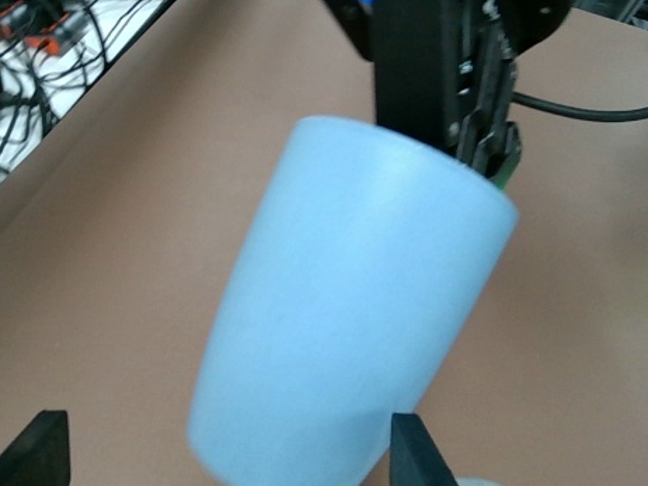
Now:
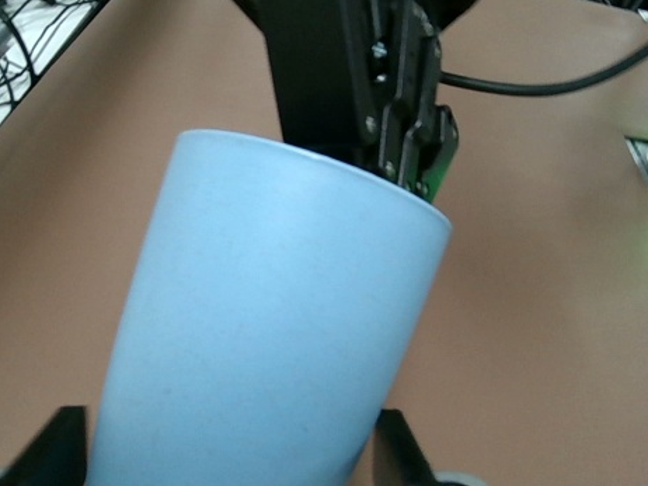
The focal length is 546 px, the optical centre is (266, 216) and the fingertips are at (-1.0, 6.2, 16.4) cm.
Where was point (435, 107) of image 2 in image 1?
[505, 122]
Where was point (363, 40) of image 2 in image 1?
[456, 57]
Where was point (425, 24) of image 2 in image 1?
[505, 48]
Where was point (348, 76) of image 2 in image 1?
[441, 87]
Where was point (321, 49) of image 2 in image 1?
[423, 57]
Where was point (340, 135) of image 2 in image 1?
[427, 136]
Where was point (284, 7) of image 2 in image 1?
[393, 24]
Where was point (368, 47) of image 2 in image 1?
[458, 64]
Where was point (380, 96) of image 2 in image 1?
[463, 107]
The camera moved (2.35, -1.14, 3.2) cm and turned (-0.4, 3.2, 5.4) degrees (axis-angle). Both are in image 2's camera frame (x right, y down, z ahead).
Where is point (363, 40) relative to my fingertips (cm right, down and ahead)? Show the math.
Same point in image 1: (456, 57)
Lens distortion: small
With the camera's turn undone = (456, 57) rotated by (0.4, -3.2, -5.4) degrees = (407, 40)
Disparity in x = 407 - 363 = 44 px
Pixels from centre = 407 - 266 = 141 px
Depth = (focal length * move right - pixels from centre * move ahead) / disparity = (546 * 2.35 - 141 * 3.2) / 44 = (1283.1 - 451.2) / 44 = 831.9 / 44 = 18.9 cm
Right of the camera = (x - centre x) * depth / focal length = (363 - 266) * 18.9 / 546 = 3.4 cm
Down from the camera = (y - centre y) * depth / focal length = (40 - 216) * 18.9 / 546 = -6.1 cm
Offset = (right, down, depth) - fingertips = (3.4, -6.1, 18.9) - (-1.0, 6.2, 16.4) = (4.4, -12.3, 2.5) cm
Between the fingers? no
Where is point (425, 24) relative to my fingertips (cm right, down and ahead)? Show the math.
Same point in image 1: (505, 48)
Lens distortion: small
With the camera's turn undone = (505, 48) rotated by (0.4, -3.2, -5.4) degrees = (453, 28)
Disparity in x = 453 - 425 = 28 px
Pixels from centre = 453 - 266 = 187 px
Depth = (focal length * move right - pixels from centre * move ahead) / disparity = (546 * 2.35 - 187 * 3.2) / 28 = (1283.1 - 598.4) / 28 = 684.7 / 28 = 24.5 cm
Right of the camera ~ 7.2 cm
Down from the camera ~ -8.7 cm
Offset = (right, down, depth) - fingertips = (7.2, -8.7, 24.5) - (-1.0, 6.2, 16.4) = (8.2, -14.9, 8.1) cm
Between the fingers? no
